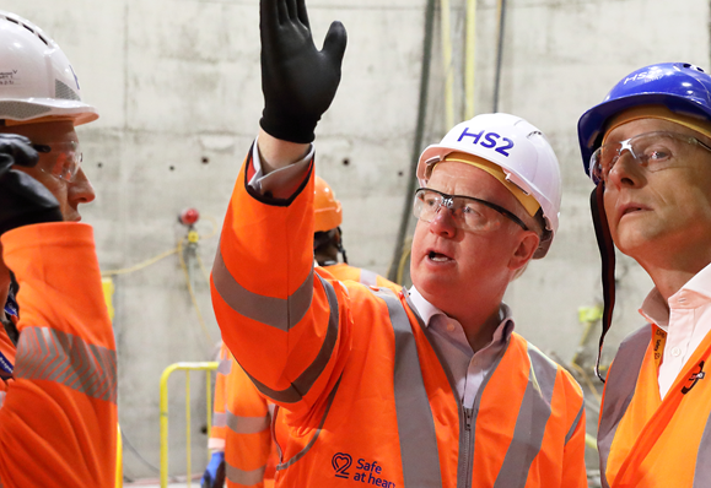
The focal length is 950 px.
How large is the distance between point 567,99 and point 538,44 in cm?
83

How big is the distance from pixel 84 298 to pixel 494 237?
1.15 m

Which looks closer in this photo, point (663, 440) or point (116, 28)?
point (663, 440)

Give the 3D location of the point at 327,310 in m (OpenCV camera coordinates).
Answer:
(-0.06, 0.14, 2.00)

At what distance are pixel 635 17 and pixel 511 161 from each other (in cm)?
1013

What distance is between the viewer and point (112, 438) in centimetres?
160

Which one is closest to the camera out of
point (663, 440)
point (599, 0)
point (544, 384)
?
point (663, 440)

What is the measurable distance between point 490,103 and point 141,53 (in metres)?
4.50

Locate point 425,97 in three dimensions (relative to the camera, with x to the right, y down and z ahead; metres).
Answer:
(0.95, -1.94, 12.70)

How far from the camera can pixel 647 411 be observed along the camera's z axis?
1978 mm

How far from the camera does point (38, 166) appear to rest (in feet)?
5.89

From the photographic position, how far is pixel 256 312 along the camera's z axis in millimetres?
1805

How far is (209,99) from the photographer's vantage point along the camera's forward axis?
12.7m

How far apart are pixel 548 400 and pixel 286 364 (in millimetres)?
766

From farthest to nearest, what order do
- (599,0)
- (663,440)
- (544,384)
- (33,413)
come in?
(599,0)
(544,384)
(663,440)
(33,413)

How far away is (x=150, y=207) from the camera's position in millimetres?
12445

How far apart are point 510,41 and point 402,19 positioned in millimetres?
1497

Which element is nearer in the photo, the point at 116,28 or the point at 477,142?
the point at 477,142

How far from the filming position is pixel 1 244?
66.1 inches

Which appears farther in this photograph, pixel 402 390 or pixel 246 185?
pixel 402 390

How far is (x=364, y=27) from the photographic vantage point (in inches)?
504

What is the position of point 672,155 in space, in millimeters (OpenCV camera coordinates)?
(700, -199, 2042)

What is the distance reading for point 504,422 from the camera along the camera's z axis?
218 cm
